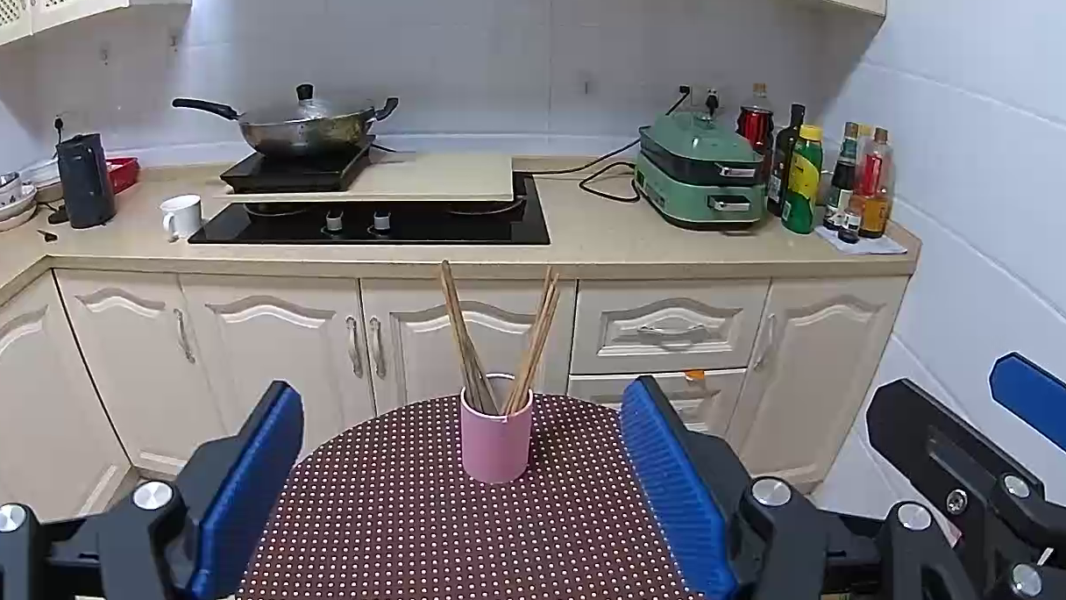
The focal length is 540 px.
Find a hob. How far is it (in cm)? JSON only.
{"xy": [370, 223], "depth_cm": 111.5}
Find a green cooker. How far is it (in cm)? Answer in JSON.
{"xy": [706, 175], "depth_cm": 102.3}
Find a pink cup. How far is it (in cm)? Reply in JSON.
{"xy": [498, 435], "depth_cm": 56.7}
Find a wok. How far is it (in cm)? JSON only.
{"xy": [303, 125], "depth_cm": 107.4}
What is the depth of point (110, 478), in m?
1.204
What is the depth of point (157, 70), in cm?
141.2
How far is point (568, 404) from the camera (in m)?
0.733
